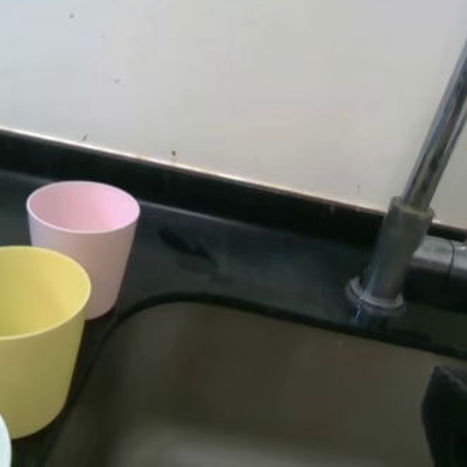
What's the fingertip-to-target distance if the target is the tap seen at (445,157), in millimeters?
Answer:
327 millimeters
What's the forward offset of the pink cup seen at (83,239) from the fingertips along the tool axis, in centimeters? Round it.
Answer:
18 centimeters
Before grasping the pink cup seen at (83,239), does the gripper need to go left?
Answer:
yes
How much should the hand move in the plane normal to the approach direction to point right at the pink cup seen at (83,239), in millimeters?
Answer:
left 79 millimeters; down 75 millimeters
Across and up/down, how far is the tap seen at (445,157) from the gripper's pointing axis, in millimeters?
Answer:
right 182 millimeters; down 50 millimeters
